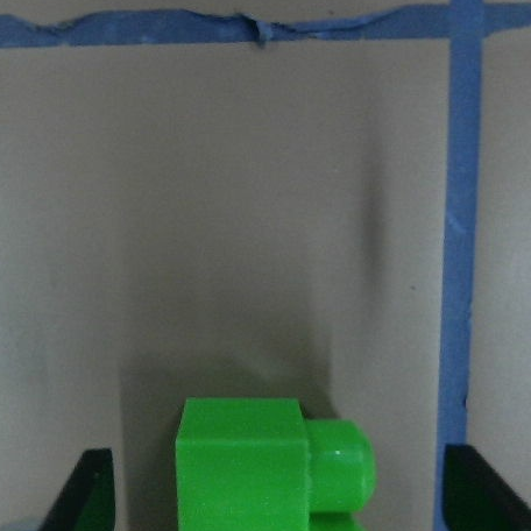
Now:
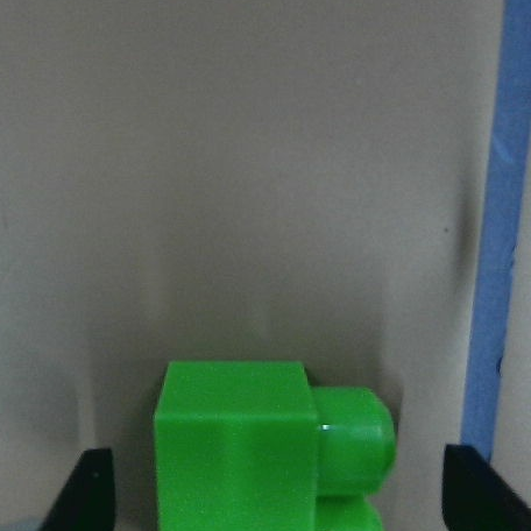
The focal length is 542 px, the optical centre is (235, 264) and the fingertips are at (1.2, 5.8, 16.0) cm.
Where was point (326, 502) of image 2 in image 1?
[318, 519]
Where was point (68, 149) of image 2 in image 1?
[105, 226]
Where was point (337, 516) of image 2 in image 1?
out of view
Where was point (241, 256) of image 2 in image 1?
[244, 311]
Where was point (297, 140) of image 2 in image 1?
[288, 216]
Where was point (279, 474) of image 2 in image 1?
[277, 492]
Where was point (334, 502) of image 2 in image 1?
[325, 520]
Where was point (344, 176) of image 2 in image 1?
[326, 245]
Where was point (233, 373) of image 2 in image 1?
[239, 408]
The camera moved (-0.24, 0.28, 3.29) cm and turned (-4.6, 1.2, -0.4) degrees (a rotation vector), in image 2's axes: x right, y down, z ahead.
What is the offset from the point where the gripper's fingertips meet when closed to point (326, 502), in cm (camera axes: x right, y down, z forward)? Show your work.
In image 1: (318, 519)
Lens distortion: small
With the camera's turn undone = (318, 519) rotated by (4.6, -1.2, 0.4) degrees = (302, 468)
Disparity in y = 468 - 502 = -34 px
Pixels from centre = 468 - 264 = 204 px
Depth = (focal length · move down - pixels from centre · move ahead) / disparity = (542 · 0.28 - 204 · 3.29) / (-34) = (151.76 - 671.16) / (-34) = -519.4 / (-34) = 15.3 cm
Right of the camera = (x - centre x) · depth / focal length = (326 - 235) · 15.3 / 542 = 2.6 cm
Down from the camera = (y - centre y) · depth / focal length = (502 - 264) · 15.3 / 542 = 6.7 cm
From the fingertips = (right, down, depth) - fingertips = (2.6, 6.7, 15.3) - (1.2, 5.8, 16.0) = (1.4, 0.9, -0.7) cm
Would the fingertips close on that exact spot? yes
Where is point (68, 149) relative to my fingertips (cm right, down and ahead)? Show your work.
In image 1: (105, 226)
Lens distortion: small
With the camera's turn undone = (105, 226) rotated by (4.6, -1.2, 0.4) degrees = (92, 181)
Disparity in y = 181 - 149 = 32 px
Pixels from centre = 181 - 264 = -83 px
Depth = (focal length · move down - pixels from centre · move ahead) / disparity = (542 · 0.28 - (-83) · 3.29) / 32 = (151.76 - (-273.07)) / 32 = 424.83 / 32 = 13.3 cm
Right of the camera = (x - centre x) · depth / focal length = (68 - 235) · 13.3 / 542 = -4.1 cm
Down from the camera = (y - centre y) · depth / focal length = (149 - 264) · 13.3 / 542 = -2.8 cm
From the fingertips = (right, down, depth) - fingertips = (-4.1, -2.8, 13.3) - (1.2, 5.8, 16.0) = (-5.3, -8.6, -2.7) cm
Would the fingertips close on that exact spot? no
